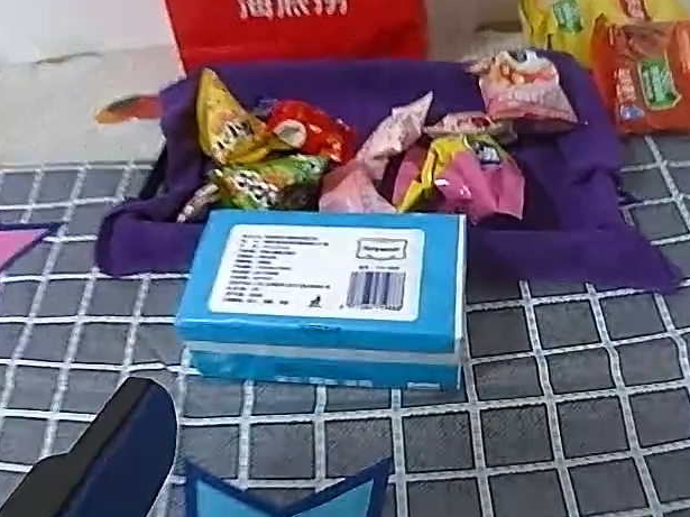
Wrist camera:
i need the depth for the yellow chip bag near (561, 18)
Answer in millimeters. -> Around 601 millimeters.
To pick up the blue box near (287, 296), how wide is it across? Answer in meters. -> Around 0.095 meters.
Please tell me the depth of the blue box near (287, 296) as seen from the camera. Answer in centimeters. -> Around 35.9 centimeters.
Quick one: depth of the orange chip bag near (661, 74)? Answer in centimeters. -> Around 53.9 centimeters.
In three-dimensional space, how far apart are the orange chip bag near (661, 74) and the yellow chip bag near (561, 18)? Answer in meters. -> Around 0.112 meters.
